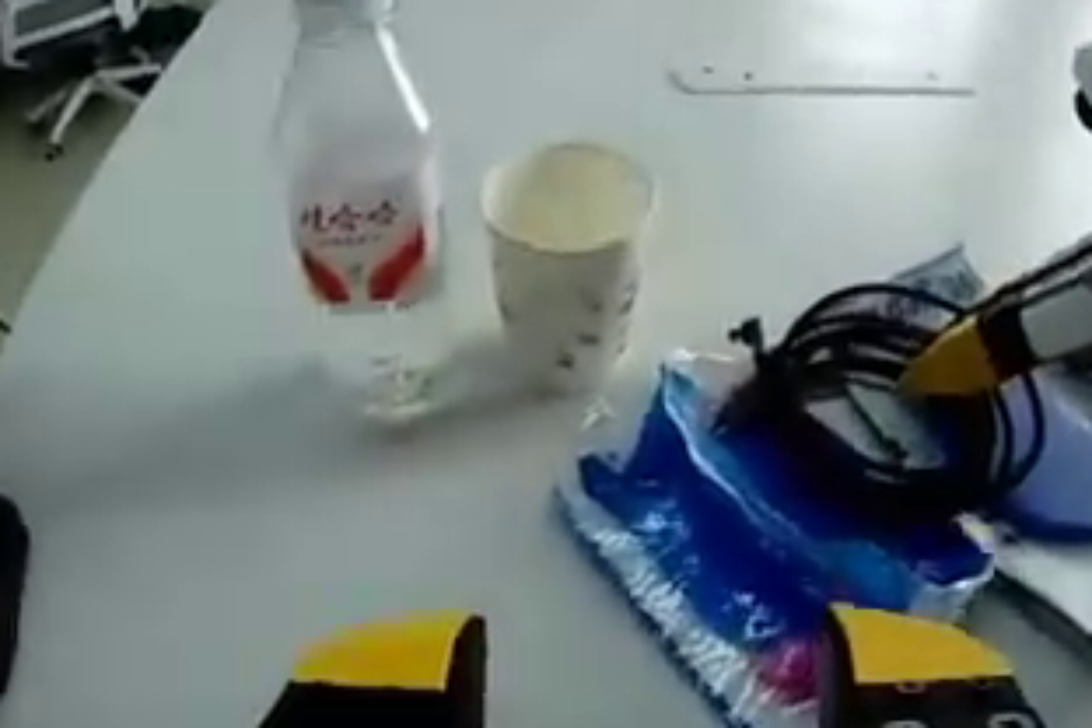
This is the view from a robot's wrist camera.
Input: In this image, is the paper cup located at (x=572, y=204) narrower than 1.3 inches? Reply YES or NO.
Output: NO.
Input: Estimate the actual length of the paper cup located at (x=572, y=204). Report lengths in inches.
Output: 4 inches.
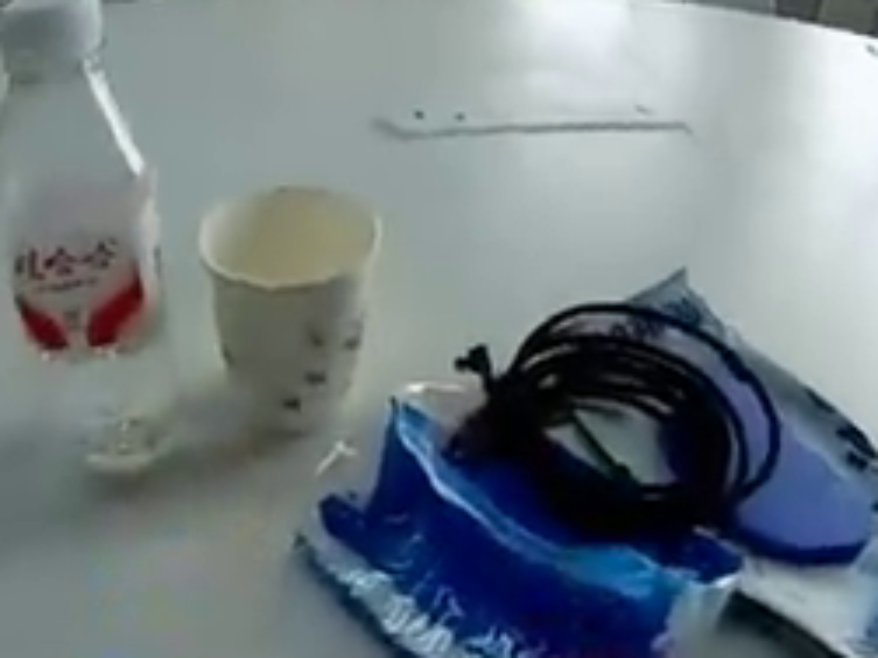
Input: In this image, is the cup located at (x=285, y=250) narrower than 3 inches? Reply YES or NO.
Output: YES.
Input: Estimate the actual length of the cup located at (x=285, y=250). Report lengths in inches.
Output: 4 inches.
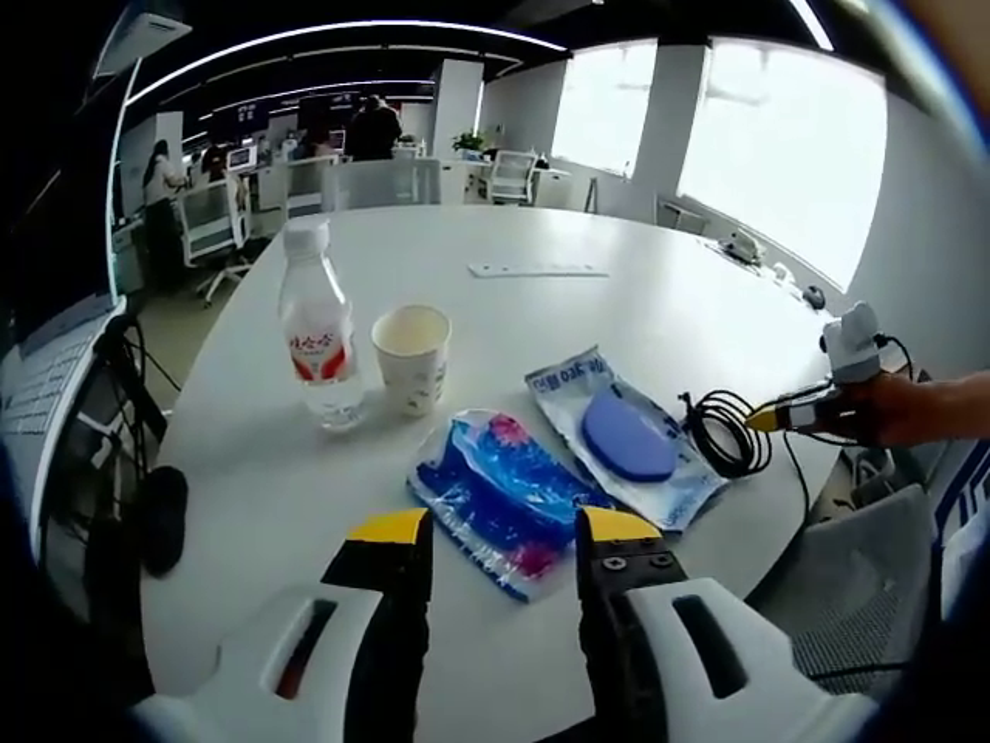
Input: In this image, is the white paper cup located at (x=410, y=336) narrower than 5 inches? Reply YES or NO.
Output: YES.
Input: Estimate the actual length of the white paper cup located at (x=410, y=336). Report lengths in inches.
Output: 4 inches.
